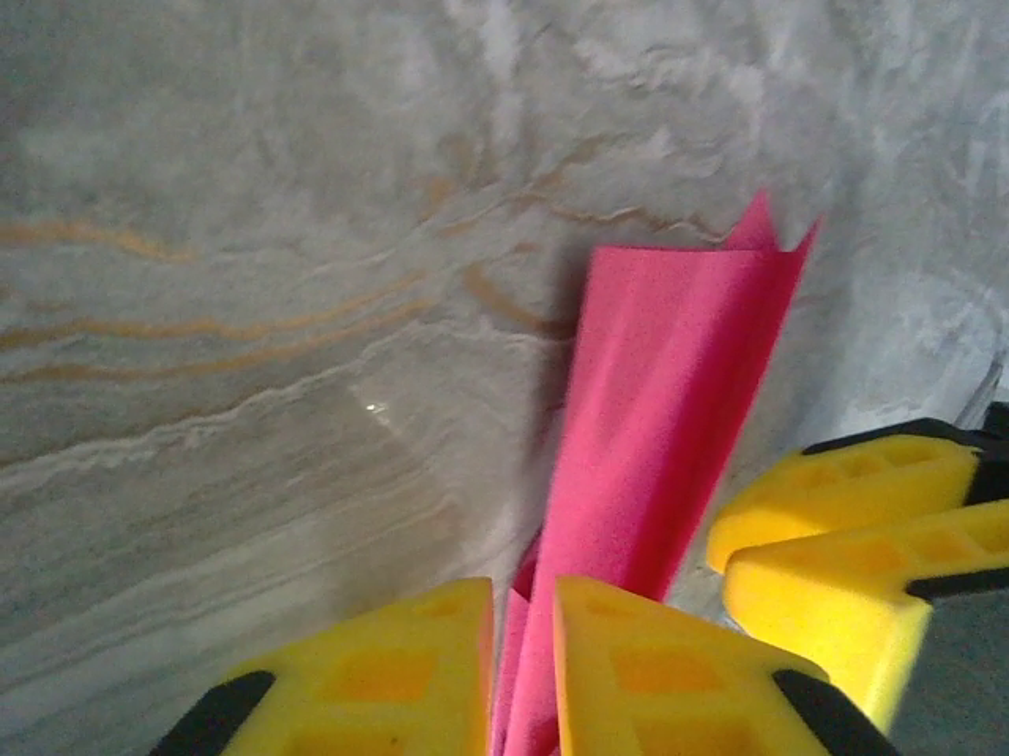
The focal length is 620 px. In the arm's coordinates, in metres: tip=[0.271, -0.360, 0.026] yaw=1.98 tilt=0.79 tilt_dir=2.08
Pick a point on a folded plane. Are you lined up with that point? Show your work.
Folded plane: at (662, 396)
Where the gripper would land, going straight down: (479, 582)
Gap right in the image ≈ 0.046 m
Gap up in the image ≈ 0.019 m
Image right, in the arm's axes = (cos(yaw), sin(yaw)) = (cos(1.98), sin(1.98)) = (-0.398, 0.917)
Image up, in the arm's axes = (-sin(yaw), cos(yaw)) = (-0.917, -0.398)
Move = gap right × image right + gap up × image up = 0.046 × (-0.398, 0.917) + 0.019 × (-0.917, -0.398) = (-0.036, 0.035) m
Goal = tip + move = (0.271, -0.360) + (-0.036, 0.035) = (0.235, -0.325) m
Length of the move = √((-0.036)² + 0.035²) = 0.050 m
Lined up (within 0.02 m)? 0.050 ≥ 0.02, so no
